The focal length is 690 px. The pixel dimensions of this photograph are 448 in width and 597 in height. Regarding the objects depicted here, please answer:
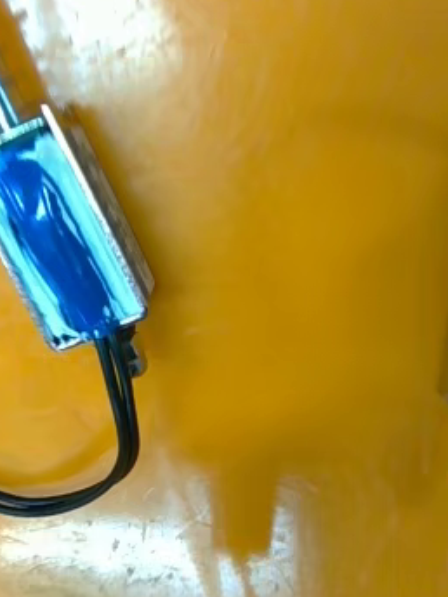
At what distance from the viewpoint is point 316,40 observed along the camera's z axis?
97mm

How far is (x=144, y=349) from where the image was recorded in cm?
11.3

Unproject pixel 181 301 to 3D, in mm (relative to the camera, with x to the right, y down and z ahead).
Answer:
(-7, 1, 110)

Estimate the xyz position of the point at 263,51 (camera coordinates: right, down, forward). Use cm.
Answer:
(0.5, -3.4, 9.8)

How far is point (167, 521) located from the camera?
124 millimetres

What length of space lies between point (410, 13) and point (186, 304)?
0.052m

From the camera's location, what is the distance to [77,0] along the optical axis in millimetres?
97

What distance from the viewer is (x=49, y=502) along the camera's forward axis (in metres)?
0.120

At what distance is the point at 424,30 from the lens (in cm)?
9.6

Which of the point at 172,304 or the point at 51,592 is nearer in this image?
the point at 172,304

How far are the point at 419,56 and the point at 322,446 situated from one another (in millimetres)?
64

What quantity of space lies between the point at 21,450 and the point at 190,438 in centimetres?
3.0

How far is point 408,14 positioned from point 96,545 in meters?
0.103

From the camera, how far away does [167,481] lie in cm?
12.1

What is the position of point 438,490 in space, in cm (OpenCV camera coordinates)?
(3.9, 3.5, 12.0)

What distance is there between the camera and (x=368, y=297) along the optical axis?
10.9 cm

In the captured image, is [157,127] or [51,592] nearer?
[157,127]

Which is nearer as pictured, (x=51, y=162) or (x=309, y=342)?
(x=51, y=162)

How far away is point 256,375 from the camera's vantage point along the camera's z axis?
11.4 cm
